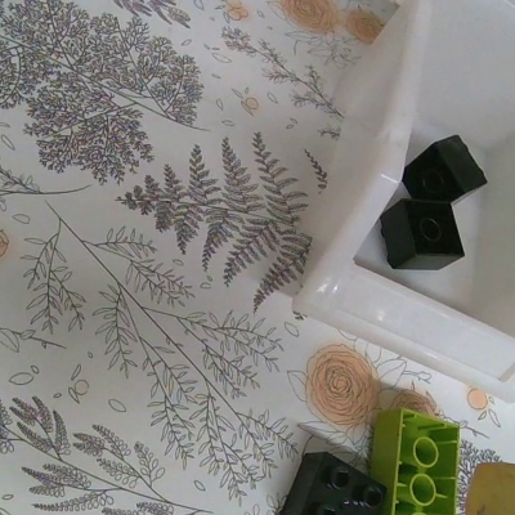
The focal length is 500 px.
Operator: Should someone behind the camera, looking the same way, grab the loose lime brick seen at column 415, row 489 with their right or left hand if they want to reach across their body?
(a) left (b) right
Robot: (a) left
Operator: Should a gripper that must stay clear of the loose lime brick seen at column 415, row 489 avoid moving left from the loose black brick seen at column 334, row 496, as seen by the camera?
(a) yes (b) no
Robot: (b) no
